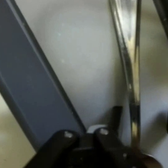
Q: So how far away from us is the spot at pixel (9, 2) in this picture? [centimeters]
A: Roughly 14.6 cm
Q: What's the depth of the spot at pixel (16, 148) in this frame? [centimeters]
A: Roughly 18.8 cm
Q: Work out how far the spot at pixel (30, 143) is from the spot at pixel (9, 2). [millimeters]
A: Roughly 86 mm
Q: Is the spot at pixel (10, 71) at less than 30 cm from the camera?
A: Yes
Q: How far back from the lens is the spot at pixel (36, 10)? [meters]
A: Roughly 0.155 m
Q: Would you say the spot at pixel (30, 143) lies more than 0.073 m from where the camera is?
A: Yes
